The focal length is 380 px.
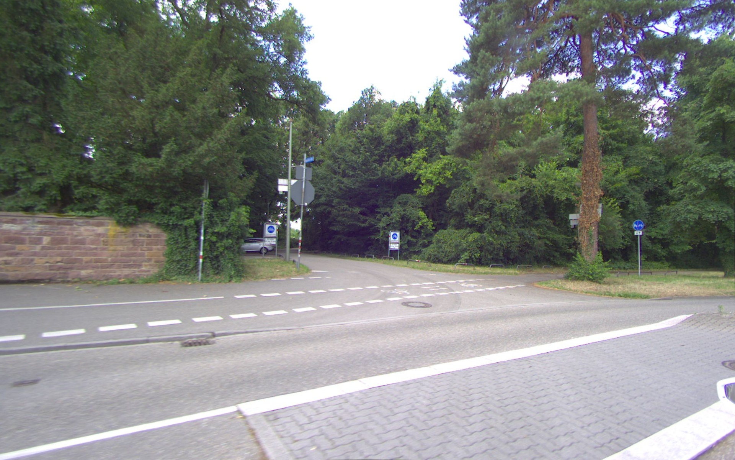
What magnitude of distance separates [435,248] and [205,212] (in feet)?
56.2

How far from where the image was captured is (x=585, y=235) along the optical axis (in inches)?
647

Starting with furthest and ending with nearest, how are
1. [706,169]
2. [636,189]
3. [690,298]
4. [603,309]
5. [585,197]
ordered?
1. [636,189]
2. [706,169]
3. [585,197]
4. [690,298]
5. [603,309]

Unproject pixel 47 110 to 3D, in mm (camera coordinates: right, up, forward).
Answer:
(-9122, 3311, 10651)

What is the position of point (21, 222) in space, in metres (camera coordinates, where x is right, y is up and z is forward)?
(-8.51, 0.24, 9.20)

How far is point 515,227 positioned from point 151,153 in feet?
69.6

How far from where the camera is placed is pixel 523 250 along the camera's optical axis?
84.8ft

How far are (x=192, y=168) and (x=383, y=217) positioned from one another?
18.5 m

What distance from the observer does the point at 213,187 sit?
13.3 meters

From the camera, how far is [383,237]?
27.9 meters

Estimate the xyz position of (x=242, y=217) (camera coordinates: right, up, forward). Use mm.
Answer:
(-3893, 448, 11453)

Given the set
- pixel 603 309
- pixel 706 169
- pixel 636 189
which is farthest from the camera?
pixel 636 189

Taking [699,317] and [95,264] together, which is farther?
[95,264]

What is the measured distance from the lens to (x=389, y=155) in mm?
31561

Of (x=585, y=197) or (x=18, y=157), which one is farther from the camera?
(x=585, y=197)

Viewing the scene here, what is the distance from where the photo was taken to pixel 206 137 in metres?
11.6

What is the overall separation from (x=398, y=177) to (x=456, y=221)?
22.6 feet

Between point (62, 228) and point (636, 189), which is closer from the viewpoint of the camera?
point (62, 228)

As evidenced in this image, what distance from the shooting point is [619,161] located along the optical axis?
1295 inches

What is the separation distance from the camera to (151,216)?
35.0 feet

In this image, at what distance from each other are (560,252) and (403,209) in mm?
14254

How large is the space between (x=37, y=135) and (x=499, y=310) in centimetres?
1291

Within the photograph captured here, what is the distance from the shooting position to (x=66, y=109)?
31.3 feet
